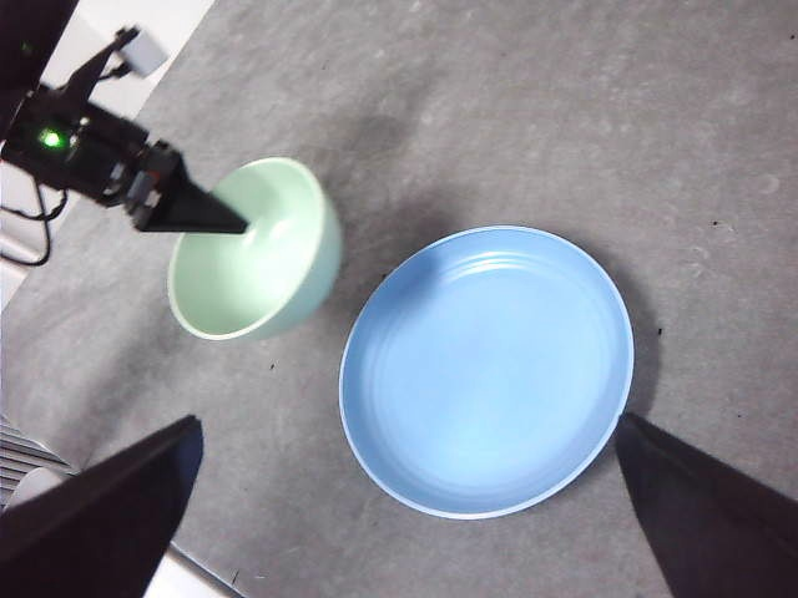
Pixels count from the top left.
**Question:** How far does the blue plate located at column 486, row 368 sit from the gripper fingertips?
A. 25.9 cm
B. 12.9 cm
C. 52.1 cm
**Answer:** A.

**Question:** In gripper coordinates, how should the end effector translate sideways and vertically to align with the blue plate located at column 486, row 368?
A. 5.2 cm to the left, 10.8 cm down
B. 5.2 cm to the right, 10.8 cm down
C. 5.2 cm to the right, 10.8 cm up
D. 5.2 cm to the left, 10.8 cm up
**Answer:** B.

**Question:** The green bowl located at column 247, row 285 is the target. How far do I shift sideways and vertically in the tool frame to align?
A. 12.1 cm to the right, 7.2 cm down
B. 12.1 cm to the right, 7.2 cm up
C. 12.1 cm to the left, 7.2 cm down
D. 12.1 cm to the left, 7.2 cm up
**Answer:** C.

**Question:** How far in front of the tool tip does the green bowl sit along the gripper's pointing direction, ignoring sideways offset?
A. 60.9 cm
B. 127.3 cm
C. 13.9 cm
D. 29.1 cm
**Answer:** D.

